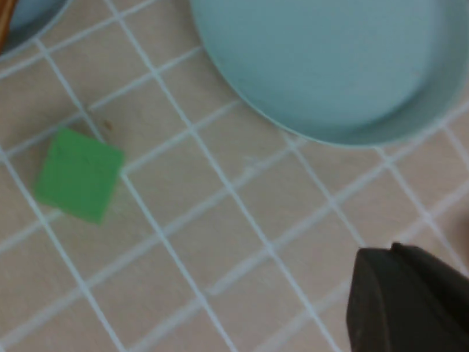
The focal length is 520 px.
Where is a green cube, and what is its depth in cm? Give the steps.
Position in the image: (78, 175)
Edge pixels: (64, 211), (93, 140)
Size in the image = √((93 - 64)² + (211 - 140)²) = 77 px
True size ≈ 3.8 cm
Depth = focal length × true size / size in the image = 520 × 3.8 / 77 = 25.7 cm
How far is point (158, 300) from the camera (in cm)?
27.9
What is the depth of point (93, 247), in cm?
27.9
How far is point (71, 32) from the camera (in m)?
0.309
